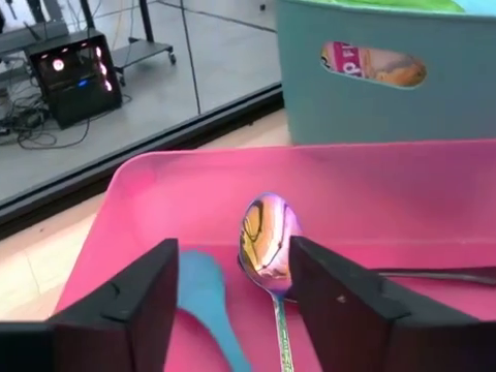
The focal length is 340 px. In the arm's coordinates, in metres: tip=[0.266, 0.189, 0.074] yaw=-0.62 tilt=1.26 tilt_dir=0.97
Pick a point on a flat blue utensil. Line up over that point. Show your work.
Flat blue utensil: at (208, 300)
Going straight down, the gripper lands at: (232, 358)
Offset right in the image ~ -0.011 m
Offset up in the image ~ 0.029 m
Image right, in the arm's axes = (cos(yaw), sin(yaw)) = (cos(-0.62), sin(-0.62)) = (0.814, -0.581)
Image up, in the arm's axes = (-sin(yaw), cos(yaw)) = (0.581, 0.814)
Move = offset right * image right + offset up * image up = -0.011 * (0.814, -0.581) + 0.029 * (0.581, 0.814) = (0.008, 0.030) m
New position = tip + move = (0.266, 0.189) + (0.008, 0.030) = (0.274, 0.219) m
Length of the move = sqrt(0.008**2 + 0.030**2) = 0.031 m
Lined up already (within 0.02 m)? 0.031 >= 0.02, so no
